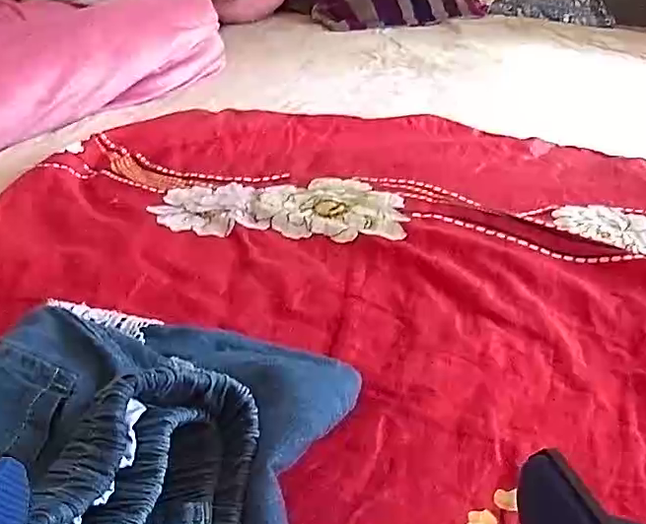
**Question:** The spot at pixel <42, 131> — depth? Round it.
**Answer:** About 72 centimeters from the camera.

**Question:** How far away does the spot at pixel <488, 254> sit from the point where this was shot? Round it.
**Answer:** About 40 centimeters from the camera.

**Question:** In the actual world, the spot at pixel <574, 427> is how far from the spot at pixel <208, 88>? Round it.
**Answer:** That's roughly 77 centimeters.

